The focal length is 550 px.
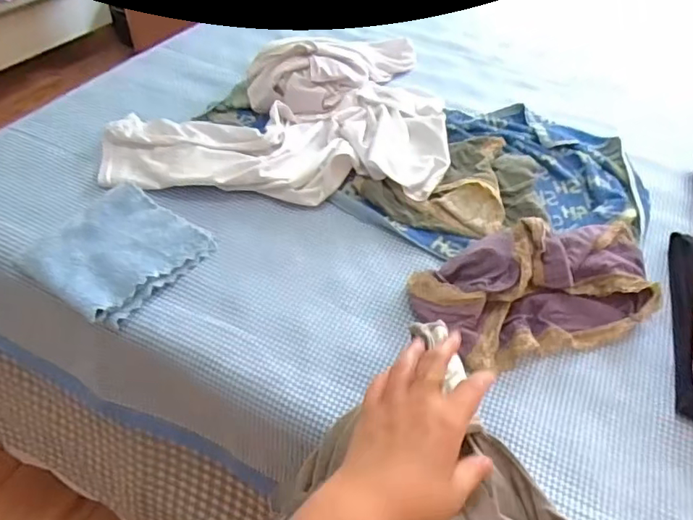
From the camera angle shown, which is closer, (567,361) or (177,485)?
(567,361)

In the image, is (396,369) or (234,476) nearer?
(396,369)

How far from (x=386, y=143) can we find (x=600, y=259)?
281mm

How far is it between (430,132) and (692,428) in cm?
44.0

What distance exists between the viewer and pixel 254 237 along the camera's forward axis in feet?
1.986

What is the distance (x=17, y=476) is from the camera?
89.4 centimetres

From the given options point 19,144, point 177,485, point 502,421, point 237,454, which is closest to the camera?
point 502,421

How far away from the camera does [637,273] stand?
57.0 centimetres

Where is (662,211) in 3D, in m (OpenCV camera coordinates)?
(0.390, -0.060, 0.673)

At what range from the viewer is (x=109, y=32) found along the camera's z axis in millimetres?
1783

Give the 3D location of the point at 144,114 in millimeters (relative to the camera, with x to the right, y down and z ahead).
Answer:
(-272, -196, 744)

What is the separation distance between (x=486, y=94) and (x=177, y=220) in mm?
507

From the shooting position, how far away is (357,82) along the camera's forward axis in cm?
76.6

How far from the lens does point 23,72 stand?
5.027 ft

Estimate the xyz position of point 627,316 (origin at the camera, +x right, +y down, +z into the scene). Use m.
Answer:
(0.278, 0.056, 0.539)

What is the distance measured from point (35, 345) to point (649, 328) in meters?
0.632

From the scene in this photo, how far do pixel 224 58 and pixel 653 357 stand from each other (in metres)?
0.733

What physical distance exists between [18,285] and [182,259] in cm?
16.0

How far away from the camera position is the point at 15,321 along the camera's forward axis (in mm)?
582

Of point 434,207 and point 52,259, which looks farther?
point 434,207

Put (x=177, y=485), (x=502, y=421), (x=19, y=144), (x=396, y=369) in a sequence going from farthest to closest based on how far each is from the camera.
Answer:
(x=19, y=144) → (x=177, y=485) → (x=502, y=421) → (x=396, y=369)

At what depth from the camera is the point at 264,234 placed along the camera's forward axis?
60.9cm

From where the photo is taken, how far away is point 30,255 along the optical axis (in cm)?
53.1
